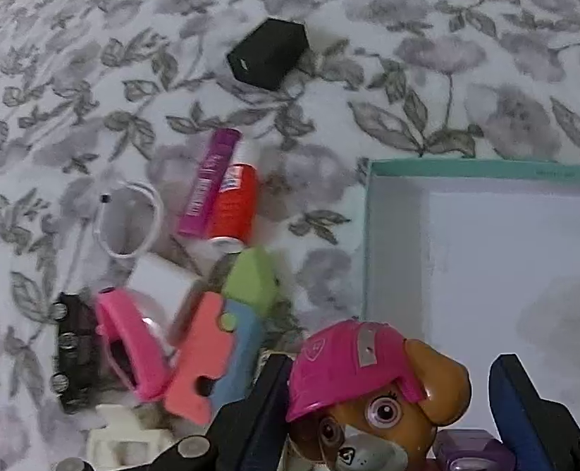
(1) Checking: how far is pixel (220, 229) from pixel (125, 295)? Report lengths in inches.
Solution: 2.7 inches
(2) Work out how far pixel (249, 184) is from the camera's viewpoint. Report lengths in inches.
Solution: 10.8 inches
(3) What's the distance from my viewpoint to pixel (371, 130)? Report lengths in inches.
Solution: 11.5 inches
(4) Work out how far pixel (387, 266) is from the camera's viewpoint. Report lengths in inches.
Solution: 9.7 inches
